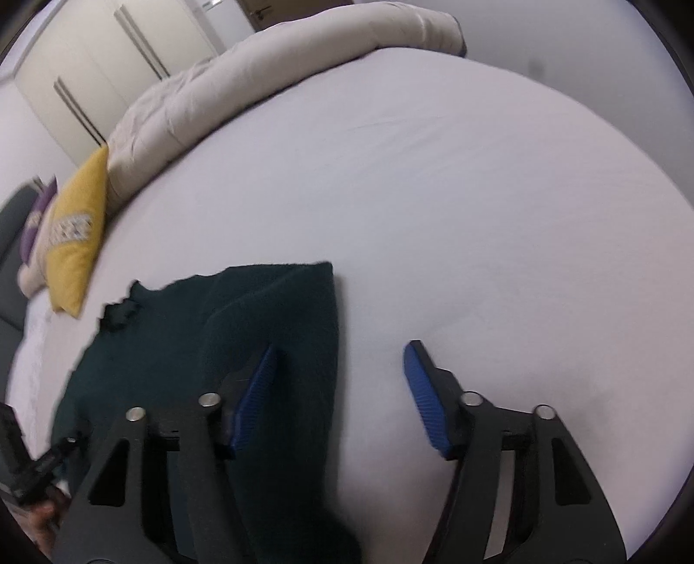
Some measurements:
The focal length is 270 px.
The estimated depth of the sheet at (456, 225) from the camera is 15.4 centimetres.
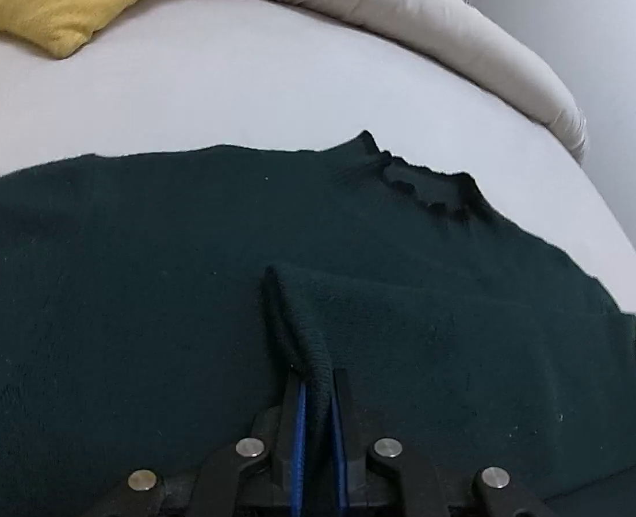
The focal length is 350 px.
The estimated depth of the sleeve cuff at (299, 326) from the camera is 12.2 centimetres.
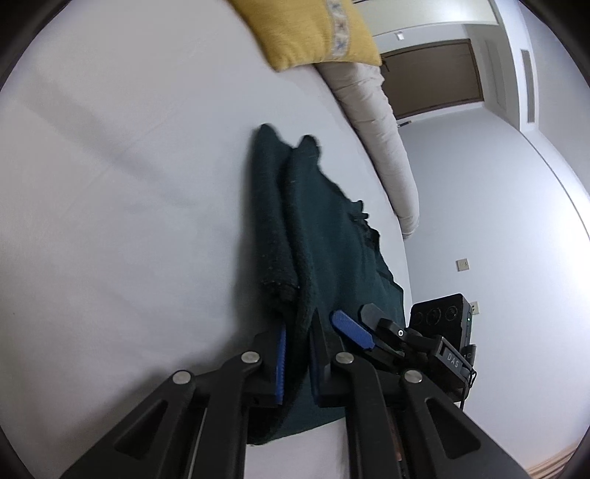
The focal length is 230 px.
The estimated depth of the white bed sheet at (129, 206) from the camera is 7.4 centimetres.
